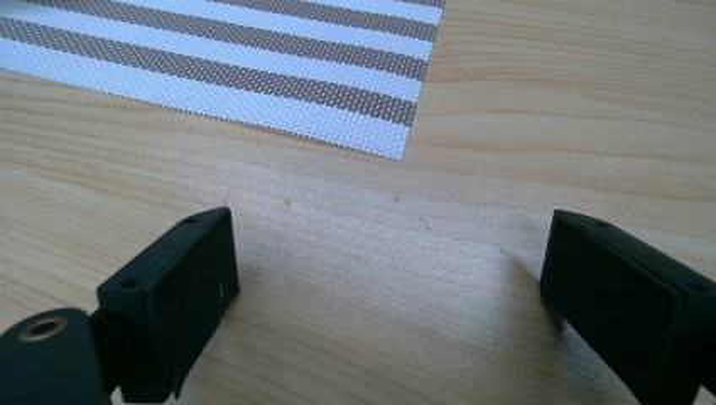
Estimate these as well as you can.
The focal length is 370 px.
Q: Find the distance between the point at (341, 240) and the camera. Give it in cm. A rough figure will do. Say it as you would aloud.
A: eleven centimetres
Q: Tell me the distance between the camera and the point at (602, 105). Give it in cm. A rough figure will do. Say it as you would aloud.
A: thirteen centimetres
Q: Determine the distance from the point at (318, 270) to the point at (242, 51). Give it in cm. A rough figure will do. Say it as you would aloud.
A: ten centimetres
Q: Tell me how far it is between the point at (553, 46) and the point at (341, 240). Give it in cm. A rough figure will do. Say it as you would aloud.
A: twelve centimetres
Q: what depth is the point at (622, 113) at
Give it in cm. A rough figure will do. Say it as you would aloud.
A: thirteen centimetres
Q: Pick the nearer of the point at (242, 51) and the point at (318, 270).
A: the point at (318, 270)
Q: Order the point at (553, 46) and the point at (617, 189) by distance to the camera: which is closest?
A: the point at (617, 189)
